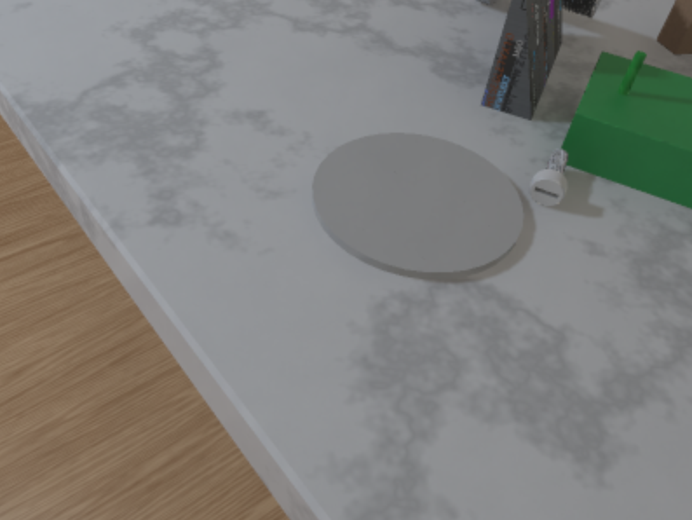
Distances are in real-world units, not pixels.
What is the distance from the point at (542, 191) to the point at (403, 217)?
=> 7 cm
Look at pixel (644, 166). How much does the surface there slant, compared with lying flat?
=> 90°
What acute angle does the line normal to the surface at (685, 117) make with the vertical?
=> 1°
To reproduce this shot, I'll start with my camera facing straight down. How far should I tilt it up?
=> 44°
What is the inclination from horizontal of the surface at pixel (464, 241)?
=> 0°
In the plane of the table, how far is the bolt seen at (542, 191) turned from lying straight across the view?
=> 65°
